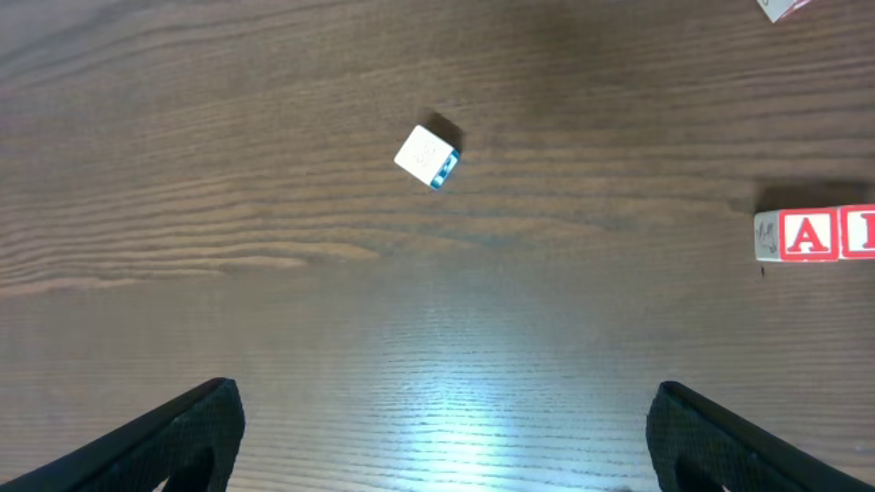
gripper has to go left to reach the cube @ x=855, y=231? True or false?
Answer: False.
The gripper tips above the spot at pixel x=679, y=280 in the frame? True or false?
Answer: False.
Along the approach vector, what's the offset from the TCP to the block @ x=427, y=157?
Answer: 0.222 m.
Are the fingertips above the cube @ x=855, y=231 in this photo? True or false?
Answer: False.
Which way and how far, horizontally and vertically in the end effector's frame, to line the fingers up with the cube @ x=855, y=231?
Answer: Right by 0.231 m / down by 0.028 m.
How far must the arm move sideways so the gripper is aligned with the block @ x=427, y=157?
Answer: Left by 0.009 m.
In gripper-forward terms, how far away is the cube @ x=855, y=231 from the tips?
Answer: 0.153 m.
